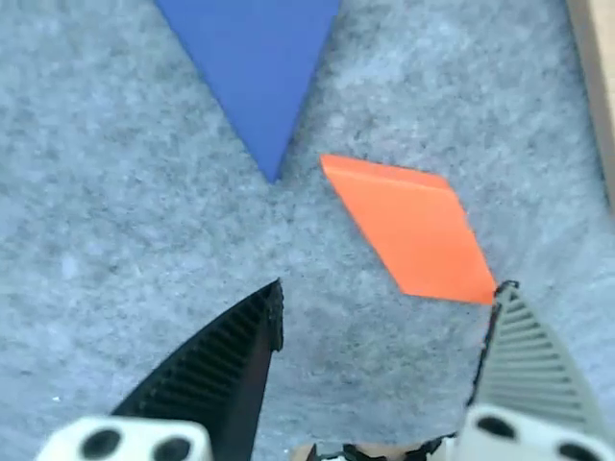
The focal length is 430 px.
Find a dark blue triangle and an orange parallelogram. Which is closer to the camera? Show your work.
Dark blue triangle: pixel (255, 48), depth ≈ 8.7 cm
Orange parallelogram: pixel (406, 210), depth ≈ 11.0 cm
Depths: 8.7 < 11.0
Closer to the camera: dark blue triangle
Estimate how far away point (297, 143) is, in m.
0.108
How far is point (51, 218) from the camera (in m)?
0.116
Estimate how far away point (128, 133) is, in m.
0.104
